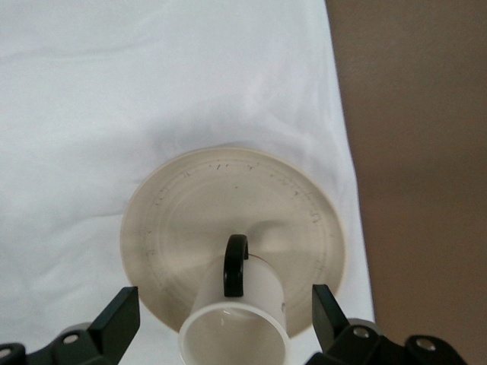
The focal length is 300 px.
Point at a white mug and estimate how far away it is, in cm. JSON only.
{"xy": [233, 330], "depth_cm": 32.2}
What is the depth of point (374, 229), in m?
0.300
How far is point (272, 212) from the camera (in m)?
0.295
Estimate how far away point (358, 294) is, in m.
0.319
